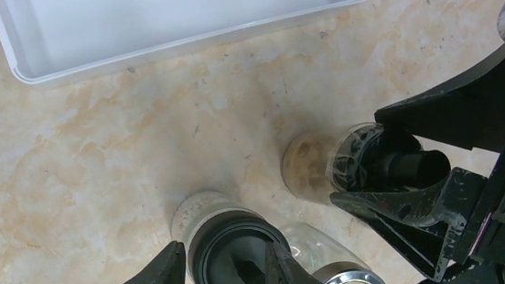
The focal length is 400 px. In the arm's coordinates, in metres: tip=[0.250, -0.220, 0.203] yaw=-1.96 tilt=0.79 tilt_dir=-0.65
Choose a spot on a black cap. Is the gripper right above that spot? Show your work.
Black cap: at (232, 238)
Where the gripper would land: (168, 196)
Offset right in the image ≈ 0.025 m
Offset up in the image ≈ -0.014 m
Image right, in the arm's axes = (cos(yaw), sin(yaw)) = (cos(-1.96), sin(-1.96)) = (-0.379, -0.925)
Image up, in the arm's axes = (-sin(yaw), cos(yaw)) = (0.925, -0.379)
Move = offset right * image right + offset up * image up = 0.025 * (-0.379, -0.925) + (-0.014) * (0.925, -0.379) = (-0.022, -0.018) m
Target = tip + move = (0.250, -0.220) + (-0.022, -0.018) = (0.228, -0.238) m
Length of the move = sqrt((-0.022)^2 + (-0.018)^2) = 0.028 m
Lined up (within 0.02 m)? 0.028 >= 0.02, so no
